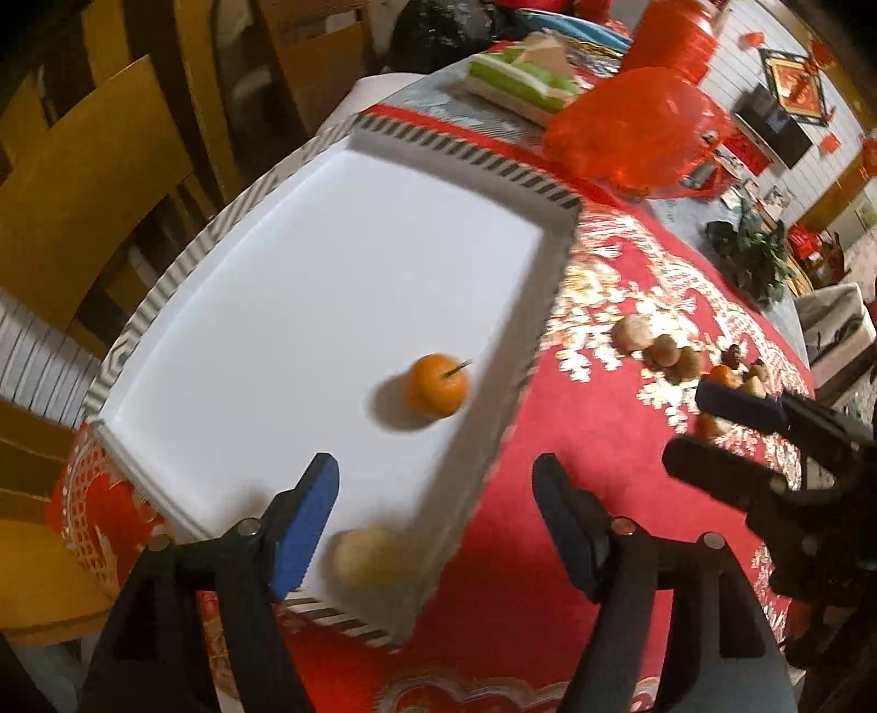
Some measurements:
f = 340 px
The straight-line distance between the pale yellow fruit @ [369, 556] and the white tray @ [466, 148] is 30 cm.
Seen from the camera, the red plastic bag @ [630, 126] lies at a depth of 24 cm.
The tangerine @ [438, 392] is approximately 3 cm in width.
